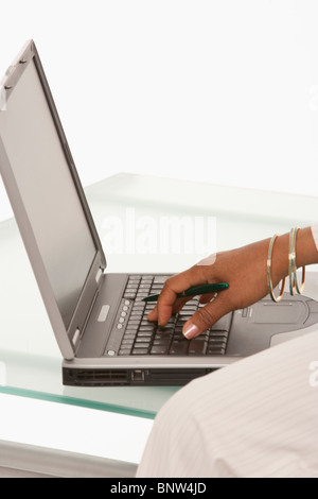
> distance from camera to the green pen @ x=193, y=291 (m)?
1.438
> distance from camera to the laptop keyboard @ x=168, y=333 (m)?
1.417
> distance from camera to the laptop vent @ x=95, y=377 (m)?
1.357
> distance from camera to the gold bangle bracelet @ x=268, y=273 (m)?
1.442
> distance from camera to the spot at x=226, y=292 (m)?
1.431
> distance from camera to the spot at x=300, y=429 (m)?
1.242
